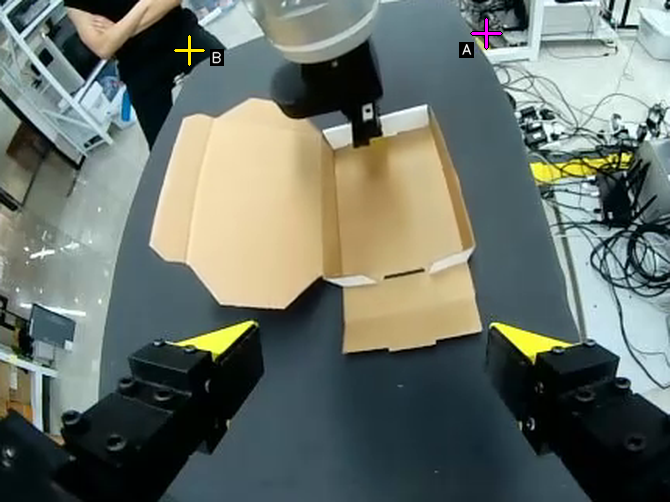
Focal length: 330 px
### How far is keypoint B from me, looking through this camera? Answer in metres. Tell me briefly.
1.019 m.

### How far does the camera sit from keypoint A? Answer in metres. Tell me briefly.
Maybe 1.405 m.

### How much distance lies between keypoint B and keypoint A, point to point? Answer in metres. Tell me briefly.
Around 1.552 m, point to point.

